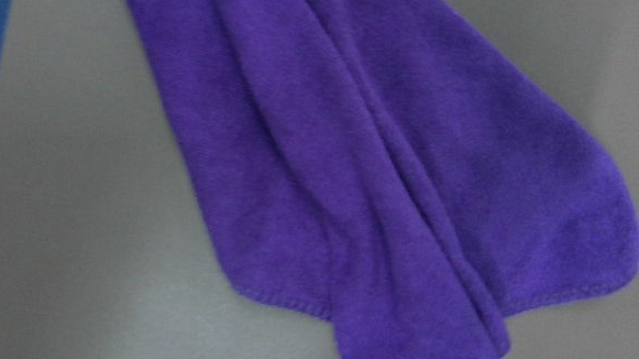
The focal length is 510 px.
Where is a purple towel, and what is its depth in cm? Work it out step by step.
Position in the image: (395, 189)
Edge pixels: (215, 254), (443, 4)
Size in the image = sqrt((443 - 215)^2 + (254 - 4)^2) = 338 px
True size ≈ 13.3 cm
Distance from the camera = focal length * true size / size in the image = 510 * 13.3 / 338 = 20.1 cm
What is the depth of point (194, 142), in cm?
20.0
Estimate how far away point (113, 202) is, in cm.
21.0
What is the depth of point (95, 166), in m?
0.21
